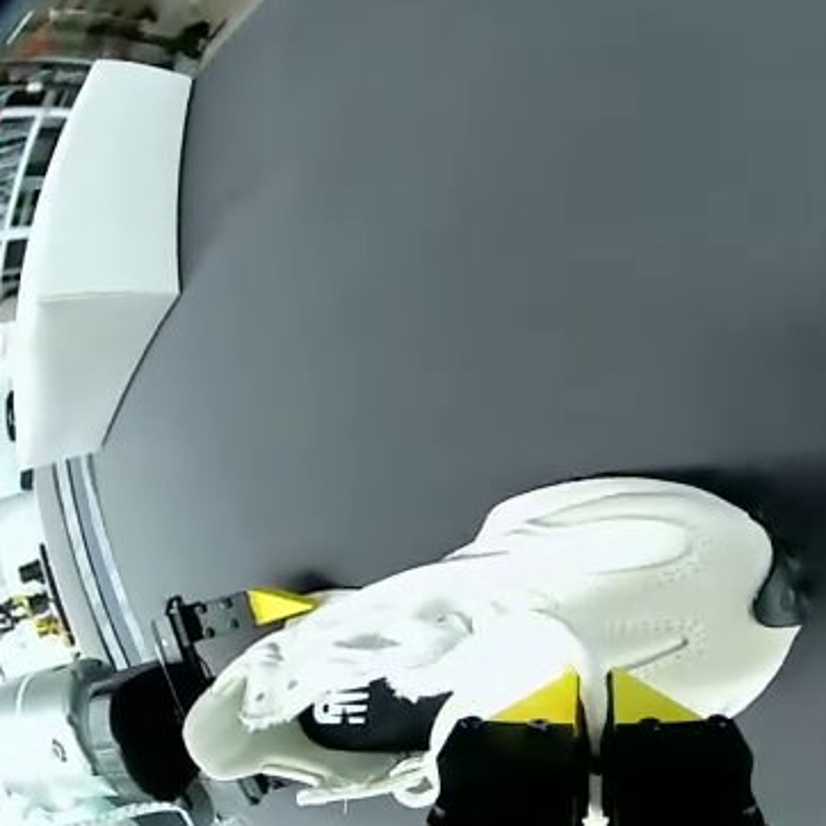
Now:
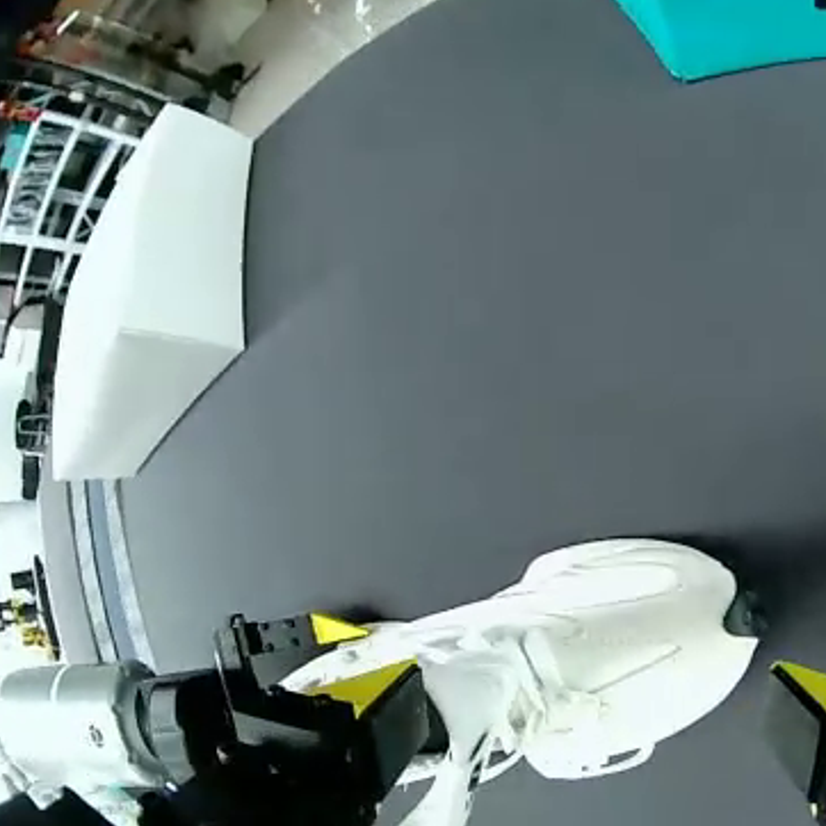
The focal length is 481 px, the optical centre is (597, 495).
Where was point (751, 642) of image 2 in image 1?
[791, 632]
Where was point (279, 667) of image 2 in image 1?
[228, 651]
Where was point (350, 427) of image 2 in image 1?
[284, 366]
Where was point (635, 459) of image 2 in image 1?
[619, 378]
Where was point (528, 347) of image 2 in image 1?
[476, 244]
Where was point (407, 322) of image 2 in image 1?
[338, 234]
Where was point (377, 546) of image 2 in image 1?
[322, 502]
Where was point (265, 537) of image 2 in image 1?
[216, 499]
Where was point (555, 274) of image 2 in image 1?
[509, 152]
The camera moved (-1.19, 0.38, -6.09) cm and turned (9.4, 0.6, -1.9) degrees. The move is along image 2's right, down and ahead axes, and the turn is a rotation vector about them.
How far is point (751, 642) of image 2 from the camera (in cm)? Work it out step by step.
In image 1: (791, 632)
Lens distortion: too large to triangulate
Depth by eye ~ 18.4 cm
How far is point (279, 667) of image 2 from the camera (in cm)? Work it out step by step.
In image 1: (228, 651)
Lens distortion: too large to triangulate
Depth by eye ~ 25.0 cm
